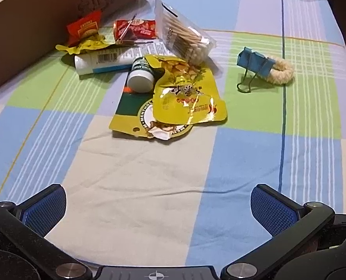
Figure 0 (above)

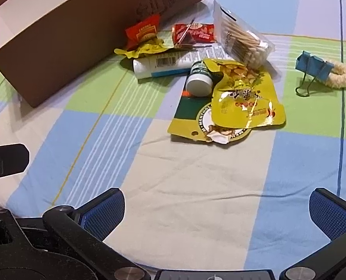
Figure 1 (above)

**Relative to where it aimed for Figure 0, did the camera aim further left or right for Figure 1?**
left

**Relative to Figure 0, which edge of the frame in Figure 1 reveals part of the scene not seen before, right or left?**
left

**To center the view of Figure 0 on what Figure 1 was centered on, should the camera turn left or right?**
left

